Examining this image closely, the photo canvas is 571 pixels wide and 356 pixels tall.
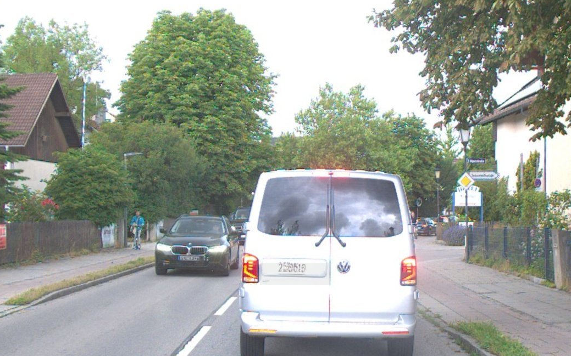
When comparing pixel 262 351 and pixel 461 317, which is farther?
pixel 461 317

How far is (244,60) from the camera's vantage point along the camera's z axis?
60374mm

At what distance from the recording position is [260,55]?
202 feet

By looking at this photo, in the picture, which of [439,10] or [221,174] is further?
[221,174]

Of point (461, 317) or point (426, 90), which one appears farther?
point (426, 90)

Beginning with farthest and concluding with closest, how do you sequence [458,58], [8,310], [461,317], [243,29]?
1. [243,29]
2. [8,310]
3. [461,317]
4. [458,58]

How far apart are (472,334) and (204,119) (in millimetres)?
47633

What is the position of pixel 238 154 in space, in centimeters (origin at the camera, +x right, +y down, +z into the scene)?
(-304, -144, 5768)

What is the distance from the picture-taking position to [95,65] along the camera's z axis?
2202 inches

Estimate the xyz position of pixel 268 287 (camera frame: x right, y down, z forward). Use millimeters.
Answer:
(-166, 1035, 8756)

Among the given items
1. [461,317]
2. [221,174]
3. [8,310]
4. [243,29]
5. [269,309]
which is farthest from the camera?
[243,29]

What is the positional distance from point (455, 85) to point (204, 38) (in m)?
47.5

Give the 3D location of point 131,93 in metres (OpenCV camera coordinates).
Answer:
(-9.88, -5.17, 57.65)

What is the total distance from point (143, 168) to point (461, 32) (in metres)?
30.9

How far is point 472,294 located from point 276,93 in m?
45.6

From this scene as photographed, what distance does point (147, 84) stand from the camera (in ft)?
189

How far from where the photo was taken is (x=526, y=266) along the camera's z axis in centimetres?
2062

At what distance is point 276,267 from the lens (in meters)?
8.77

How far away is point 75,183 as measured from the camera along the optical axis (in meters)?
32.2

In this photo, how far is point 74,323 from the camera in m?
12.5

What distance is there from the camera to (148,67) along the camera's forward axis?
58.3 metres

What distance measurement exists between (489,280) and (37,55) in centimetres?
4104

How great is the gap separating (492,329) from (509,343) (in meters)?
1.09
